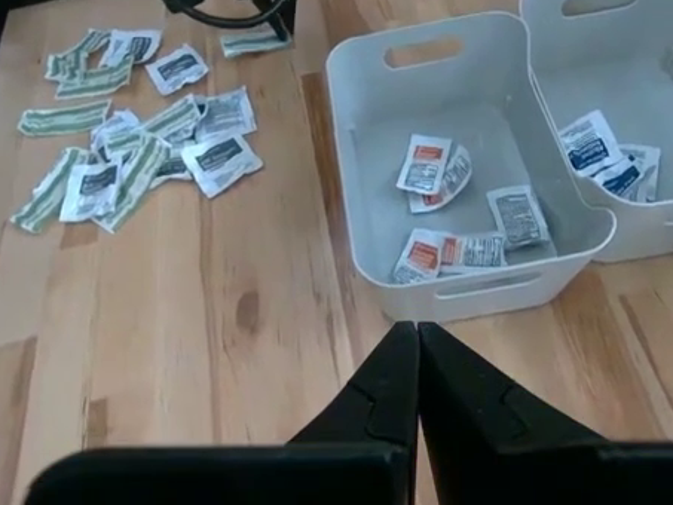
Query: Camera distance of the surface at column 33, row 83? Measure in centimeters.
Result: Somewhere near 50.3 cm.
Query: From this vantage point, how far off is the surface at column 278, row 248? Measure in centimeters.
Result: The surface at column 278, row 248 sits about 35.8 cm away.
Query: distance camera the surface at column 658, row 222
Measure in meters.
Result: 0.251 m, roughly.
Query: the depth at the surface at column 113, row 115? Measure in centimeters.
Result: Maybe 45.8 cm.
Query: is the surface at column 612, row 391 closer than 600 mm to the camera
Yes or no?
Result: yes
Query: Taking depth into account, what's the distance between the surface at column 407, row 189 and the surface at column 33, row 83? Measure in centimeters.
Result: Close to 40.3 cm.
